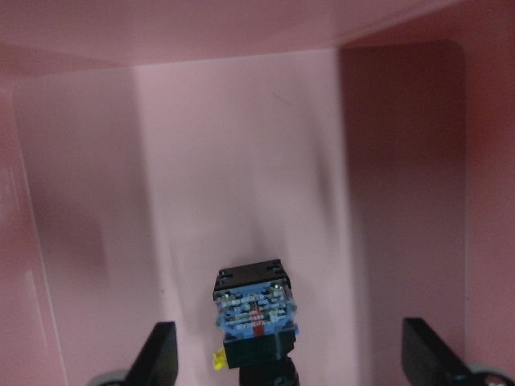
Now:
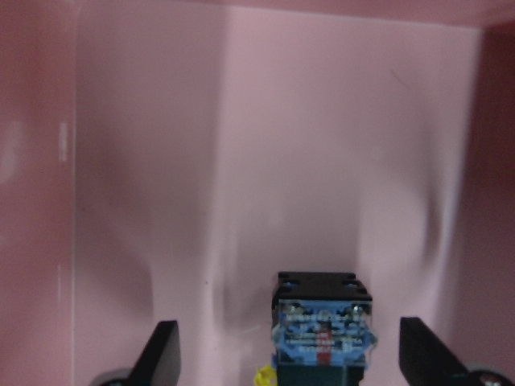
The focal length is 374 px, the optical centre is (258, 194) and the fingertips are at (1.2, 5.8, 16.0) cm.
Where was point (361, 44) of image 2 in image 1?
[246, 77]
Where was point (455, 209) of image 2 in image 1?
[344, 192]
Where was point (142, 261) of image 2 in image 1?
[106, 280]
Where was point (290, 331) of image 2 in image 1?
[228, 315]
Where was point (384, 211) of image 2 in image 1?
[291, 205]
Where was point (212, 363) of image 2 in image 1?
[181, 356]
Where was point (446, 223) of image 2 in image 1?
[340, 205]
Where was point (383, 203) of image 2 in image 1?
[289, 199]
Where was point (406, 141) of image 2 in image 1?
[297, 147]
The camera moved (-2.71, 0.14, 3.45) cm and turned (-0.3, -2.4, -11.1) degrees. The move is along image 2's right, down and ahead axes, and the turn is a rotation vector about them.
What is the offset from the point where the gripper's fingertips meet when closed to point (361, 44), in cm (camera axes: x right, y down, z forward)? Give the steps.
In image 1: (246, 77)
Lens distortion: small
Without the rotation = (246, 77) rotated by (0.3, 2.4, 11.1) degrees = (285, 76)
Shift in x = 285 - 361 = -76 px
Pixels from centre = 285 - 258 = 27 px
Depth = (focal length * move right - pixels from centre * move ahead) / shift = (374 * (-2.71) - 27 * 3.45) / (-76) = (-1013.54 - 93.15) / (-76) = -1106.69 / (-76) = 14.6 cm
Right of the camera = (x - centre x) * depth / focal length = (361 - 258) * 14.6 / 374 = 4.0 cm
Down from the camera = (y - centre y) * depth / focal length = (44 - 194) * 14.6 / 374 = -5.9 cm
Offset = (right, down, depth) - fingertips = (4.0, -5.9, 14.6) - (1.2, 5.8, 16.0) = (2.8, -11.7, -1.4) cm
Would the fingertips close on that exact spot? no
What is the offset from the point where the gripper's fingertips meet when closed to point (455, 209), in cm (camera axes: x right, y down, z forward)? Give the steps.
In image 1: (344, 192)
Lens distortion: small
Without the rotation = (344, 192) rotated by (0.3, 2.4, 11.1) degrees = (360, 208)
Shift in x = 360 - 455 = -95 px
Pixels from centre = 360 - 258 = 102 px
Depth = (focal length * move right - pixels from centre * move ahead) / shift = (374 * (-2.71) - 102 * 3.45) / (-95) = (-1013.54 - 351.9) / (-95) = -1365.44 / (-95) = 14.4 cm
Right of the camera = (x - centre x) * depth / focal length = (455 - 258) * 14.4 / 374 = 7.6 cm
Down from the camera = (y - centre y) * depth / focal length = (209 - 194) * 14.4 / 374 = 0.6 cm
Offset = (right, down, depth) - fingertips = (7.6, 0.6, 14.4) - (1.2, 5.8, 16.0) = (6.4, -5.2, -1.6) cm
Would the fingertips close on that exact spot? no
